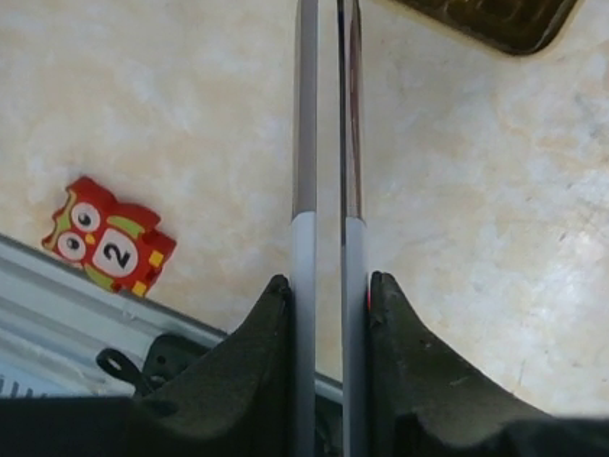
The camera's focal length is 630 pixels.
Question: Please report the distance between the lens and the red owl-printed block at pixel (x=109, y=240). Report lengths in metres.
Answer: 0.372m

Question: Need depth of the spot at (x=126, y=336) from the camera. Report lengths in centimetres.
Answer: 41.6cm

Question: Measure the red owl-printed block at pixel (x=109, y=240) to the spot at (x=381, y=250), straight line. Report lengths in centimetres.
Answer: 15.9cm

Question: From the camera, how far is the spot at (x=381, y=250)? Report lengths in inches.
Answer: 14.2in

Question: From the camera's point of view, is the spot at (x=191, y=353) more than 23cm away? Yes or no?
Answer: yes

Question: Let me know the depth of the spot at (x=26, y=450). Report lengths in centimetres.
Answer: 3.4cm

